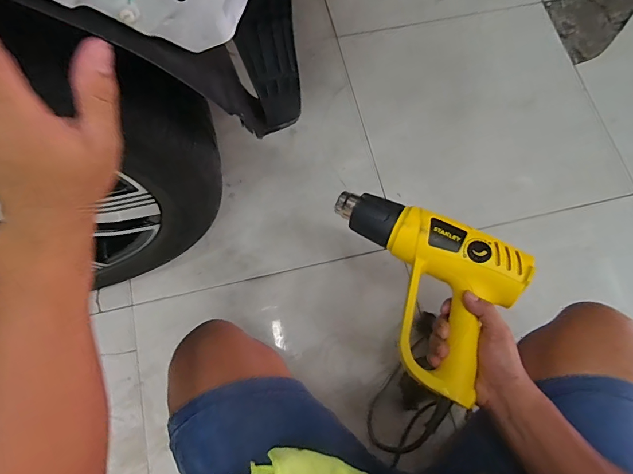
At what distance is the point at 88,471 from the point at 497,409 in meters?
0.39

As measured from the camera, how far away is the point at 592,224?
0.99 metres

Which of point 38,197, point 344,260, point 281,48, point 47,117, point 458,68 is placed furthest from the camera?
point 458,68

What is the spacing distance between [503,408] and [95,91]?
46.7 cm

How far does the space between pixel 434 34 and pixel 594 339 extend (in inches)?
34.54

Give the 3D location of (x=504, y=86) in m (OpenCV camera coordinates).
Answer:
(0.483, -0.387, 1.012)

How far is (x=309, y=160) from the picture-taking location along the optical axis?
922 millimetres

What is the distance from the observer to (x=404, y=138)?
0.98 metres

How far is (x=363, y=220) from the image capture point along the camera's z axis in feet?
1.70

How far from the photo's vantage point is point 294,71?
52.1 cm

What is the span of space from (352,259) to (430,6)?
0.78 meters

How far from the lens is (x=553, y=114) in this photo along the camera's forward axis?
3.230ft

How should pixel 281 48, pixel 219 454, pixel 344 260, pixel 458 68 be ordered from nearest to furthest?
1. pixel 219 454
2. pixel 281 48
3. pixel 344 260
4. pixel 458 68

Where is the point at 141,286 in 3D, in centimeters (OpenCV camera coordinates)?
(-38.3, 10.9, 86.3)

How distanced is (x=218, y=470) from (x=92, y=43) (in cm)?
42.7

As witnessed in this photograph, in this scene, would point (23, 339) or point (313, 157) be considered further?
point (313, 157)

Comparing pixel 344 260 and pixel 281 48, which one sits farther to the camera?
pixel 344 260

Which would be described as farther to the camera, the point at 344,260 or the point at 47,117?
the point at 344,260

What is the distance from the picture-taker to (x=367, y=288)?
881 millimetres

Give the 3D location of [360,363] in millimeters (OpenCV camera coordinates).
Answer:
(94, 268, 836)

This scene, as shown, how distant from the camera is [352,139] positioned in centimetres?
98.3

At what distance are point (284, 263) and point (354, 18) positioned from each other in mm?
722

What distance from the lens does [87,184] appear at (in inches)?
10.03
